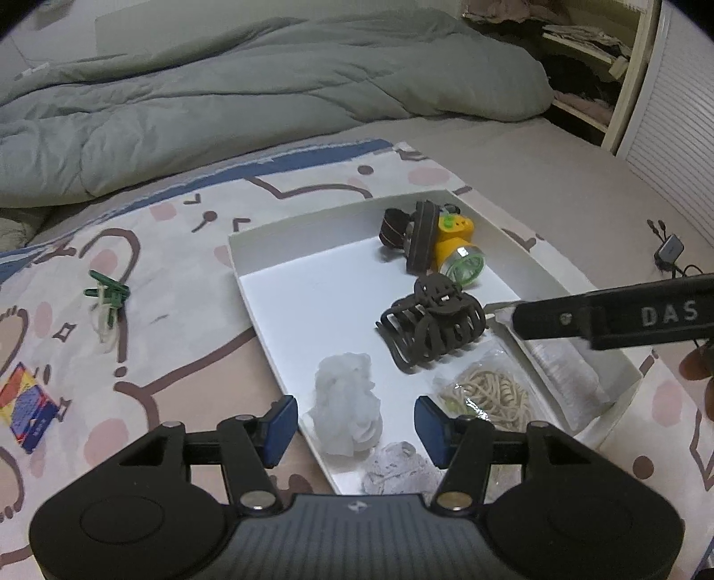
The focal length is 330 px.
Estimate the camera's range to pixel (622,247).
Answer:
approx. 45 centimetres
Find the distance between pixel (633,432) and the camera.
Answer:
approx. 22 centimetres
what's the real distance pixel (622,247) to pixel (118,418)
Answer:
approx. 76 centimetres
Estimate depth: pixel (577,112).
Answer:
approx. 81 centimetres
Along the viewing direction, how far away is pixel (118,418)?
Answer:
approx. 21 centimetres
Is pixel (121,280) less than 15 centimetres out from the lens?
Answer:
no
